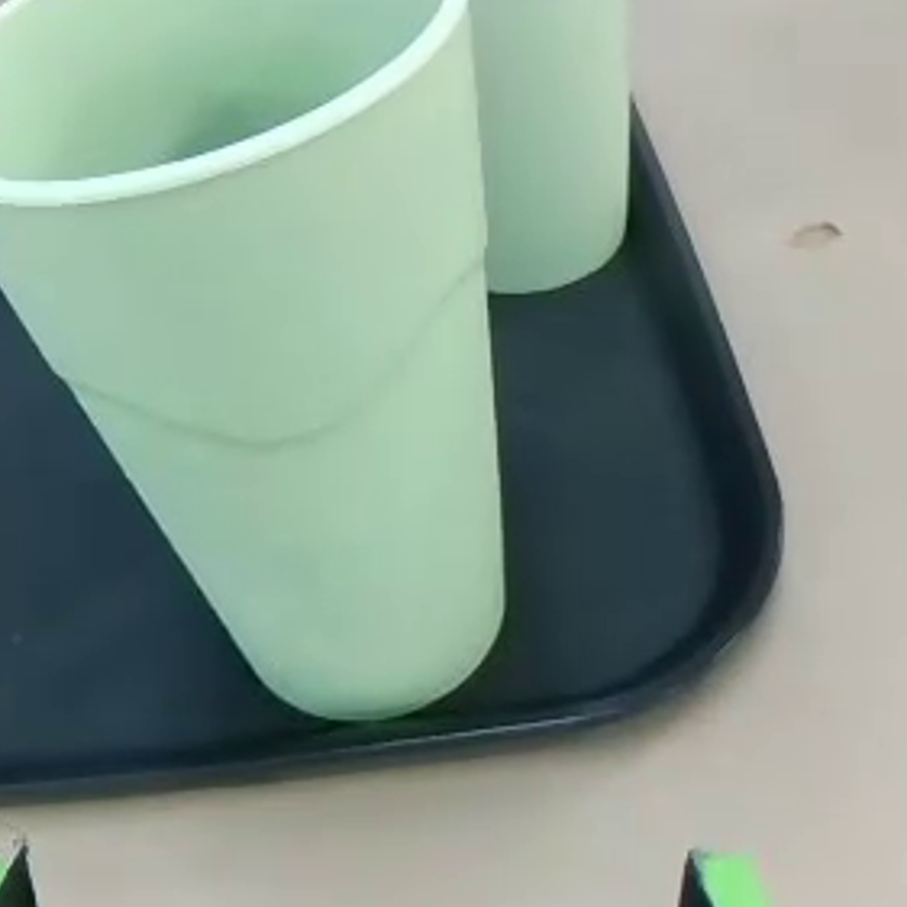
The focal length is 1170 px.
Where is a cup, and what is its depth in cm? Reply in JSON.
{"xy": [198, 269], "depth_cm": 14.8}
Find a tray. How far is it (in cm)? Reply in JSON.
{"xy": [4, 640], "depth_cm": 30.4}
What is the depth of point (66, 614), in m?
0.306
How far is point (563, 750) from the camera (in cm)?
25.6
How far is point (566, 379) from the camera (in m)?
0.317
